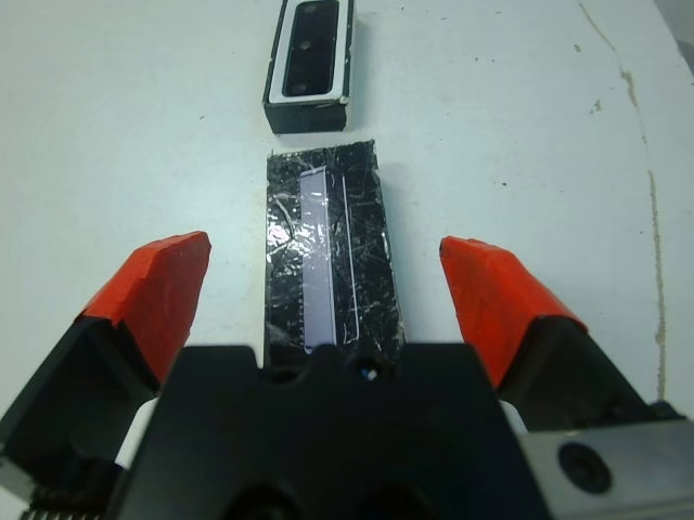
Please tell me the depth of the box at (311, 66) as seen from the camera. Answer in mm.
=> 189
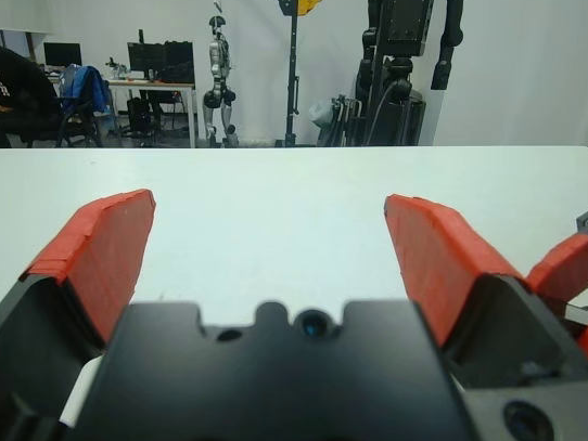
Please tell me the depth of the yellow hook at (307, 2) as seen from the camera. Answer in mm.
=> 2353
